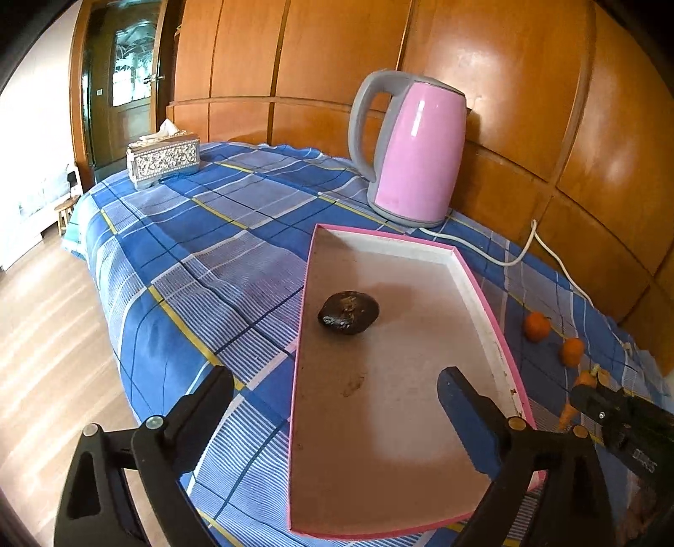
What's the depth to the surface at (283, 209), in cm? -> About 38.7 centimetres.
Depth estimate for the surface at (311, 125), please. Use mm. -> About 605 millimetres.
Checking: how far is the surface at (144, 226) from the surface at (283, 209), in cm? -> About 22.6 centimetres.
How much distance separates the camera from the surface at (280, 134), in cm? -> About 67.0 centimetres.
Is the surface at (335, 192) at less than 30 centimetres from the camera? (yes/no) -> No.
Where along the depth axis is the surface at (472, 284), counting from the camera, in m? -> About 0.267 metres.
